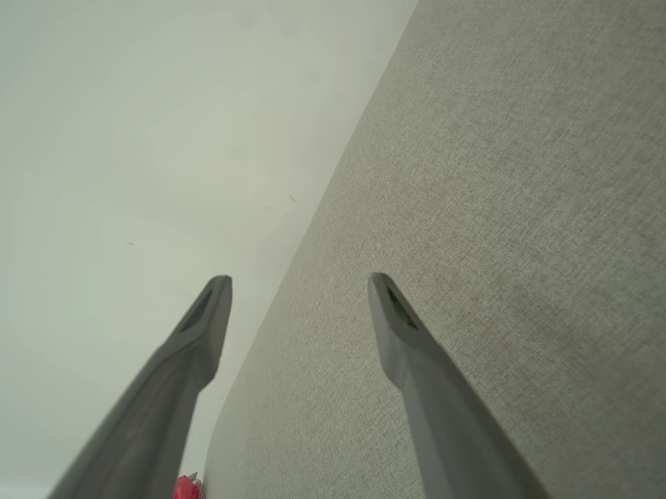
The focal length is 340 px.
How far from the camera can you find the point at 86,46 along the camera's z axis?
1.506ft

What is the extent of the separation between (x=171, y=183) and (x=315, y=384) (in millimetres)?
452

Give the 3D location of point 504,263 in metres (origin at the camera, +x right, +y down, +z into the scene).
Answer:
(0.080, 0.007, 0.163)

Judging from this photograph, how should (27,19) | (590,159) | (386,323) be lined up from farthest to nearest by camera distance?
(27,19) → (590,159) → (386,323)

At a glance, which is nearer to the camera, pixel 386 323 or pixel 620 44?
pixel 386 323

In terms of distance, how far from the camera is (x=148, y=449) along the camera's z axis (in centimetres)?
5.6

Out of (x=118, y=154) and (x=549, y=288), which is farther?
(x=118, y=154)

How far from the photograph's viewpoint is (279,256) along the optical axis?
2.189ft

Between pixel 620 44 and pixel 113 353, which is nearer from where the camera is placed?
pixel 620 44

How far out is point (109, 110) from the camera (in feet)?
1.643

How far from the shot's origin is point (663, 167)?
12.1cm

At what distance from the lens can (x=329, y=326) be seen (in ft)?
0.941

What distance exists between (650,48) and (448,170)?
0.100m

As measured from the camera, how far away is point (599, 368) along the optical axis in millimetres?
121

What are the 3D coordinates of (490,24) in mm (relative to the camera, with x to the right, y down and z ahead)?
(99, -142, 226)

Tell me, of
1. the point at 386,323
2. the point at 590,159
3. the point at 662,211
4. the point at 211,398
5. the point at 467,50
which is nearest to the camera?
the point at 386,323

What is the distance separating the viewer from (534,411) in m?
0.134

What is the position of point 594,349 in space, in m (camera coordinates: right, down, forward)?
(0.096, 0.037, 0.124)

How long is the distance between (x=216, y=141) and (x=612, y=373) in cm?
56.3

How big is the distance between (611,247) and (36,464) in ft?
4.577

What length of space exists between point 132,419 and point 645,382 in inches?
5.89

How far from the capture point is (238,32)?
0.486m

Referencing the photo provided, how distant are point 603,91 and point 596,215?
0.054 m
